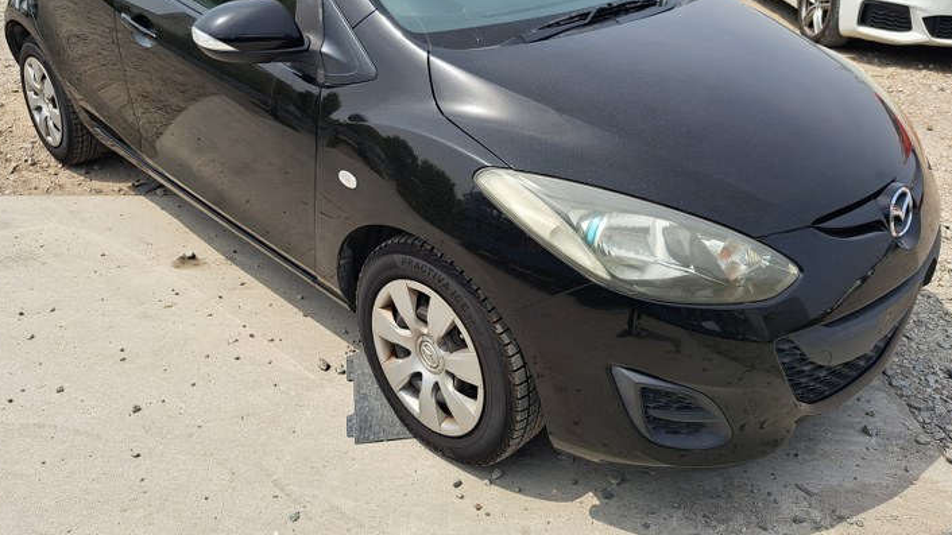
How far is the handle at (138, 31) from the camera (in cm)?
237.9
